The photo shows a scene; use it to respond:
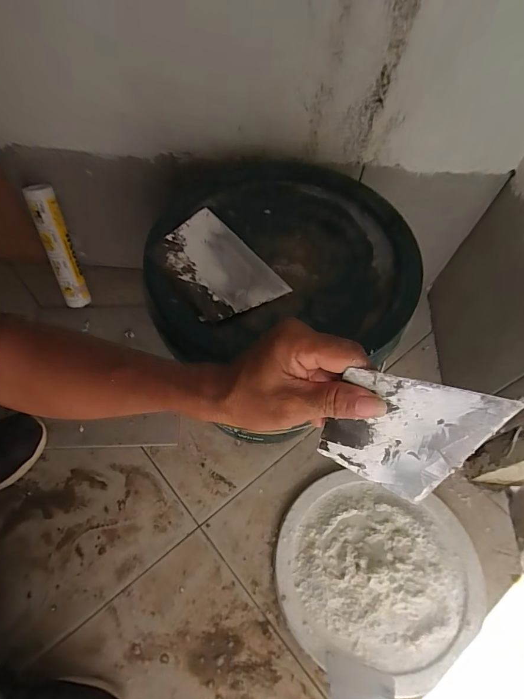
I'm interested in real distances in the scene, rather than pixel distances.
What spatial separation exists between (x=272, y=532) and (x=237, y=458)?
0.445ft

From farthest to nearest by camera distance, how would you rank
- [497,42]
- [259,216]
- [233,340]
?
1. [497,42]
2. [259,216]
3. [233,340]

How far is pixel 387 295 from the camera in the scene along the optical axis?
0.419 meters

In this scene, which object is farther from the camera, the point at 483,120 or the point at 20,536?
the point at 483,120

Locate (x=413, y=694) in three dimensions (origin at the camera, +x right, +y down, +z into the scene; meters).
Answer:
(0.201, 0.470, 0.471)

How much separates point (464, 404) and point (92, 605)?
583 mm

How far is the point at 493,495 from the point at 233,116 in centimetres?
74.1

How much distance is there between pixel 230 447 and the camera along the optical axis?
647mm

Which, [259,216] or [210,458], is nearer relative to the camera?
[259,216]

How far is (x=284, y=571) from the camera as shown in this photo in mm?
531

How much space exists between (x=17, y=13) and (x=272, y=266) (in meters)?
0.415

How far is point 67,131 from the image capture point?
583 millimetres

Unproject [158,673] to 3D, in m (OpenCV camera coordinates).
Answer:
(-0.149, 0.464, 0.466)

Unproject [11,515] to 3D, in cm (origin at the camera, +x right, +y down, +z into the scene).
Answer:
(-42.1, 28.1, 55.3)

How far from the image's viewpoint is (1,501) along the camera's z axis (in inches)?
22.21

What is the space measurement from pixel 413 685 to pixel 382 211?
0.621m

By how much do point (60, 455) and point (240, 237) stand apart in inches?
19.34

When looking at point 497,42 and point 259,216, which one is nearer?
point 259,216

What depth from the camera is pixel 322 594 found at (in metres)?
0.507

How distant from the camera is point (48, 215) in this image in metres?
0.650

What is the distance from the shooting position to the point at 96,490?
587 mm

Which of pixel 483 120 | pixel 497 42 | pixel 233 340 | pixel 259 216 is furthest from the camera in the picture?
pixel 483 120

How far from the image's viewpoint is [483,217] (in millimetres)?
711
